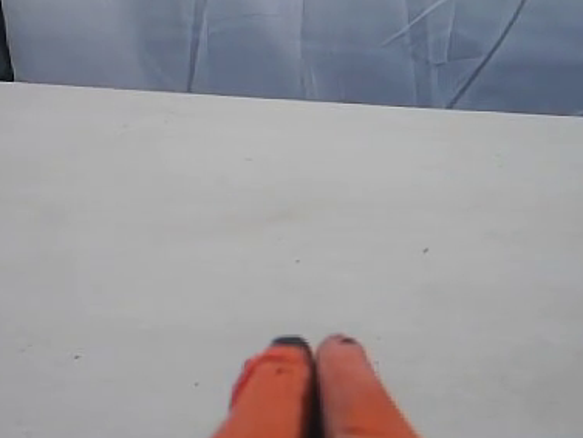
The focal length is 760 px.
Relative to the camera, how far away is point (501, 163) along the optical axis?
1.984ft

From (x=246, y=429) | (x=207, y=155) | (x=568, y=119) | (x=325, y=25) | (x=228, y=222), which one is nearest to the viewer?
(x=246, y=429)

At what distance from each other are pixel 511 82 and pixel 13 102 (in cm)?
50.6

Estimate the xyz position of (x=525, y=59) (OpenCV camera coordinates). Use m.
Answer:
(0.250, -0.171, 0.805)

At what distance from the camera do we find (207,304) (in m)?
0.438

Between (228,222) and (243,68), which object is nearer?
(228,222)

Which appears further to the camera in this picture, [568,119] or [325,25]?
[325,25]

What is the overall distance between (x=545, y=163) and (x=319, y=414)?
0.552 meters

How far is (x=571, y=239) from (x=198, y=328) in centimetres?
26.1

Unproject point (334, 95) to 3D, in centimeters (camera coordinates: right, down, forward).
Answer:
(4.8, -13.7, 83.7)

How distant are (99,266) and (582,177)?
0.370 m

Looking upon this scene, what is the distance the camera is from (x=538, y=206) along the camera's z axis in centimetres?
54.7

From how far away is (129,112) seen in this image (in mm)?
656

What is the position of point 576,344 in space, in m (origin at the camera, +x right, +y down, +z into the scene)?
(0.157, 0.069, 0.422)

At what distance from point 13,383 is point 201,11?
1.654 feet

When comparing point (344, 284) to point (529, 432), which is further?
point (344, 284)

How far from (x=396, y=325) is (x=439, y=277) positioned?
0.186ft

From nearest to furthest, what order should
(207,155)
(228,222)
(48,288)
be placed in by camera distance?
(48,288), (228,222), (207,155)

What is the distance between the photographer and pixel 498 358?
409 mm

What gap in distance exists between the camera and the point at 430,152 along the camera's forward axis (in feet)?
2.018

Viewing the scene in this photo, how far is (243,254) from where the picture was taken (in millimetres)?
481

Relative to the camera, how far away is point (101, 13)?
2.578ft

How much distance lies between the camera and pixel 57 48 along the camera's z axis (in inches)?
31.69
